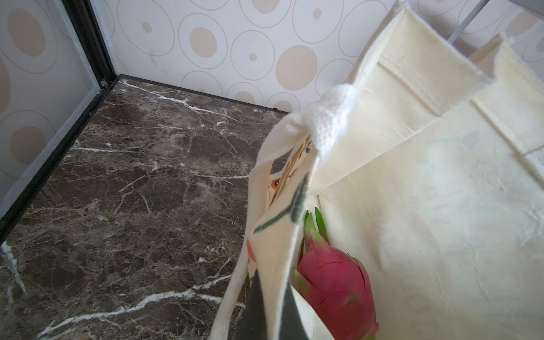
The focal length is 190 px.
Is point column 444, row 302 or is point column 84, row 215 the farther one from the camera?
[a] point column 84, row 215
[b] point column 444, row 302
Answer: [a]
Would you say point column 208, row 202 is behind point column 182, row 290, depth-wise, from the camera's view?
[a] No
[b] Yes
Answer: [b]
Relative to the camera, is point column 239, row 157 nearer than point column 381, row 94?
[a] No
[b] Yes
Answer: [a]
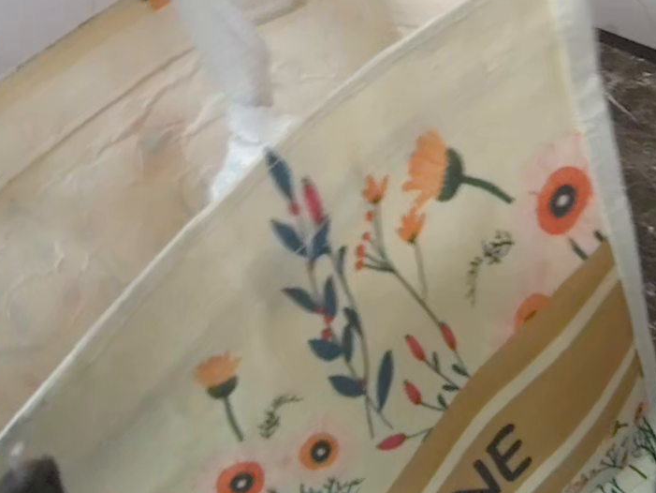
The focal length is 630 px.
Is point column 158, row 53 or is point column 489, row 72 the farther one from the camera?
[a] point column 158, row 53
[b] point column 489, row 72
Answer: [a]
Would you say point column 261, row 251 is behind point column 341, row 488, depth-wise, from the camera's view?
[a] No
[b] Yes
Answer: [a]
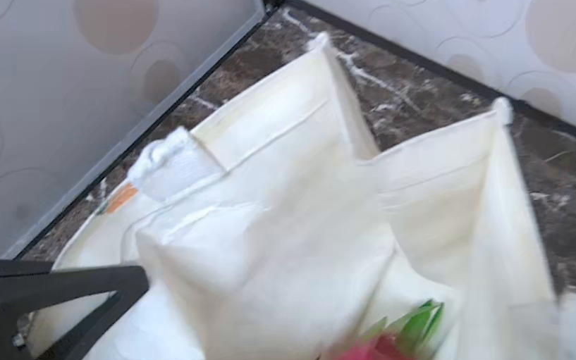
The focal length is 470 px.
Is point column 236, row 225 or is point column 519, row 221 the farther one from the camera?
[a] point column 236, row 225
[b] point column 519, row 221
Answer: [a]
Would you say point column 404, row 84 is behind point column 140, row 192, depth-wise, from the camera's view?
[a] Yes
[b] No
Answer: [a]
